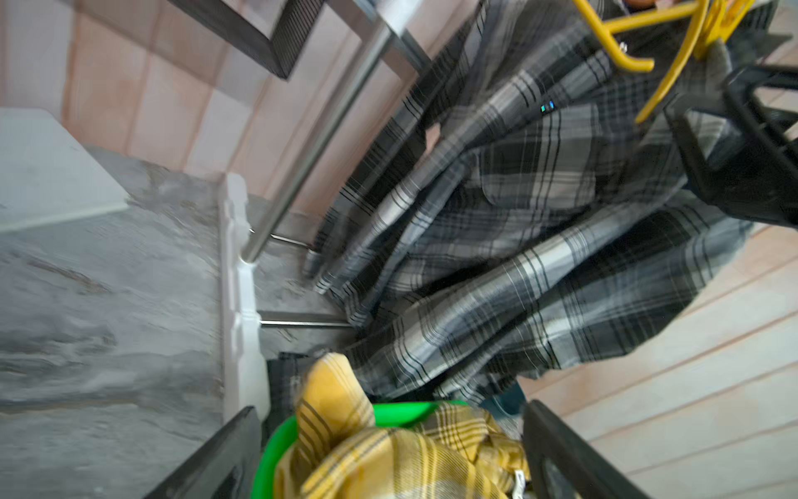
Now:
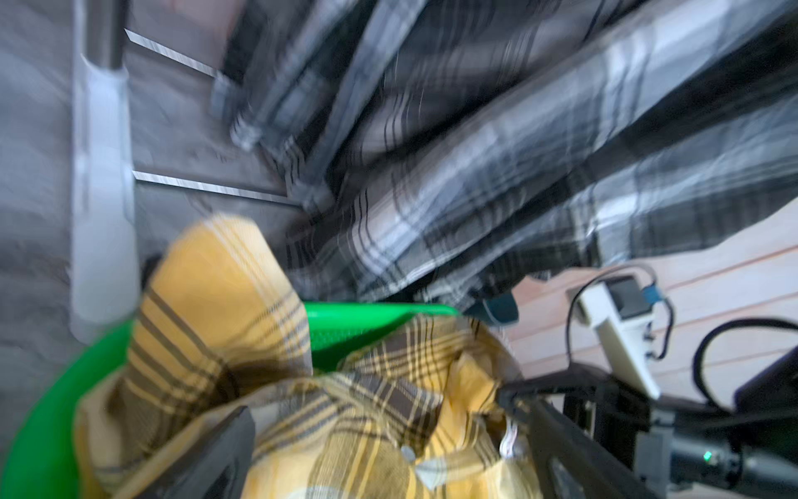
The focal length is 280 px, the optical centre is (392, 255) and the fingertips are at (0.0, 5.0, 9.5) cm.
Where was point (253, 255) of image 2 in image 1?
[346, 375]
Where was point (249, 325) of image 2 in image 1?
[348, 418]
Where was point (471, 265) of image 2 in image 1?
[470, 367]
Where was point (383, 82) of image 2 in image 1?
[409, 252]
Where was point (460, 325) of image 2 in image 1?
[476, 414]
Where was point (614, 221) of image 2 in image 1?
[559, 334]
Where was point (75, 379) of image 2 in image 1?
[270, 452]
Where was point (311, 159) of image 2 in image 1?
[366, 299]
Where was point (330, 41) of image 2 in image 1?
[381, 236]
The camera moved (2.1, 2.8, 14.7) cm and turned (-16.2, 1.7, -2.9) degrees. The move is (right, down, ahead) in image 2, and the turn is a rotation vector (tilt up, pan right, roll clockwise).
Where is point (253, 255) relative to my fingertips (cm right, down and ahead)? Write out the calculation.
Match in image 1: (346, 375)
Lens distortion: small
Without the rotation = (346, 375) rotated by (16.2, -1.7, 2.9) degrees = (337, 287)
Parallax in x = 337 − 253 = 84 px
Pixels from centre = 337 − 392 = -55 px
Depth = (focal length × move right − pixels from centre × move ahead) ÷ parallax = (280 × 2.1 − (-55) × 14.7) ÷ 84 = (588 − (-808.5)) ÷ 84 = 1396.5 ÷ 84 = 16.6 cm
Right of the camera = (x − centre x) × depth ÷ focal length = (253 − 392) × 16.6 ÷ 280 = -8.2 cm
Down from the camera = (y − centre y) × depth ÷ focal length = (255 − 255) × 16.6 ÷ 280 = 0.0 cm
From the fingertips = (right, down, depth) − fingertips = (-8.2, 0.0, 16.6) − (0.0, 5.0, 9.5) = (-8.2, -5.0, 7.1) cm
Is that point where the fingertips would close? no
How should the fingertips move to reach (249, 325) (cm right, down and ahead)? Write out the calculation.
Match in image 1: (348, 418)
Lens distortion: small
Without the rotation = (348, 418) rotated by (16.2, -1.7, 2.9) degrees = (339, 323)
Parallax in x = 339 − 249 = 90 px
Pixels from centre = 339 − 392 = -53 px
Depth = (focal length × move right − pixels from centre × move ahead) ÷ parallax = (280 × 2.1 − (-53) × 14.7) ÷ 90 = (588 − (-779.1)) ÷ 90 = 1367.1 ÷ 90 = 15.2 cm
Right of the camera ≈ -7.7 cm
Down from the camera ≈ 3.6 cm
From the fingertips = (right, down, depth) − fingertips = (-7.7, 3.6, 15.2) − (0.0, 5.0, 9.5) = (-7.7, -1.4, 5.7) cm
Is that point where the fingertips would close? no
